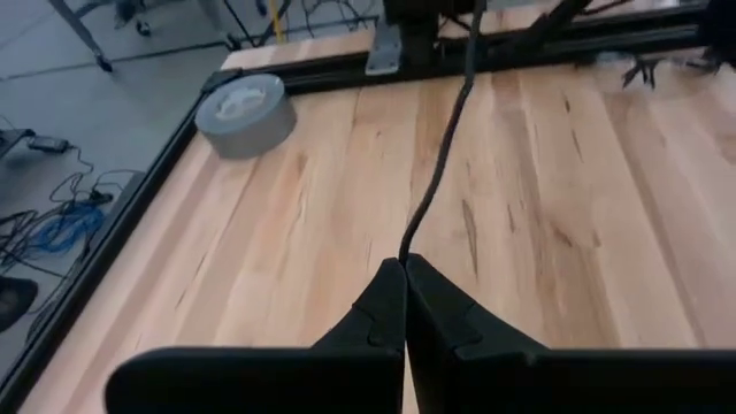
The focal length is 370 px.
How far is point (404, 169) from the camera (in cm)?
44.4
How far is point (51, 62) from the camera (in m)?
2.99
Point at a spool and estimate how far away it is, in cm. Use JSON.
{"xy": [246, 115], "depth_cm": 50.6}
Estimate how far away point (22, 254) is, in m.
1.65
